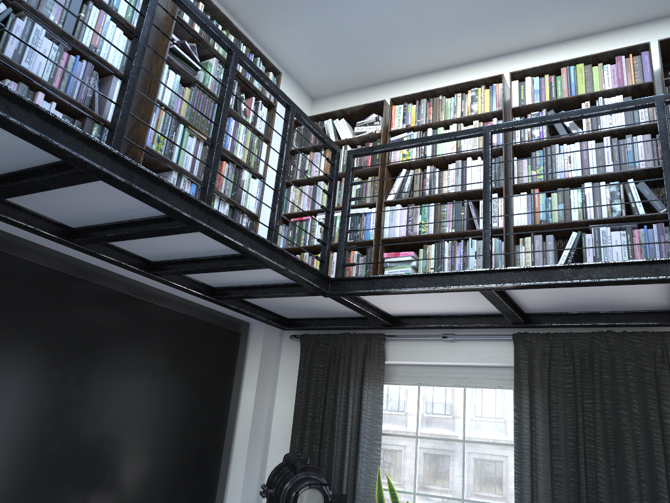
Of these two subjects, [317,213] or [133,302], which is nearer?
[133,302]

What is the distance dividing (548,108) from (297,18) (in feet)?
6.22

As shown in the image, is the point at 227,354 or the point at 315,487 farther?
the point at 227,354

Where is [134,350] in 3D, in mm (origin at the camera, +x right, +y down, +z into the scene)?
(-1164, 706, 3364)

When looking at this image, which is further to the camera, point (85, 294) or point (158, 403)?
point (158, 403)

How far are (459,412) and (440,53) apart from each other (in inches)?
104

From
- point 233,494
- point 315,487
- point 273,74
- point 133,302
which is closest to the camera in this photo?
point 315,487

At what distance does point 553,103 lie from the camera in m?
3.79

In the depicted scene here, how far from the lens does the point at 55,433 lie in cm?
289

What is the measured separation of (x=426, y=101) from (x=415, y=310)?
157cm

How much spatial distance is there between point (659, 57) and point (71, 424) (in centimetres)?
405

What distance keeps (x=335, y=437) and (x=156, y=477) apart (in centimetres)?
116

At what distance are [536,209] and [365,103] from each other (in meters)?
1.91

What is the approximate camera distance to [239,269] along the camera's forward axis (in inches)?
119

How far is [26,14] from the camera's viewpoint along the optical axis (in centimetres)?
255

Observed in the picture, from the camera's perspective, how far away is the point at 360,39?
441 centimetres

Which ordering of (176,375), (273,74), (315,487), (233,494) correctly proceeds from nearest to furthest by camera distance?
(315,487), (176,375), (233,494), (273,74)

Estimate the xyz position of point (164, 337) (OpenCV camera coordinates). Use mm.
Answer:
(-1051, 674, 3573)

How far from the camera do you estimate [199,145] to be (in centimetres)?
344

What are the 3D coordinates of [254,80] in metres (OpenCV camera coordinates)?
(-0.55, -1.01, 3.99)

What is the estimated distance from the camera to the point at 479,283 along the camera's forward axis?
2907 mm

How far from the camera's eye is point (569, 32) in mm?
4126

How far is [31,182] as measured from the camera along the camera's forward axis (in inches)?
86.0
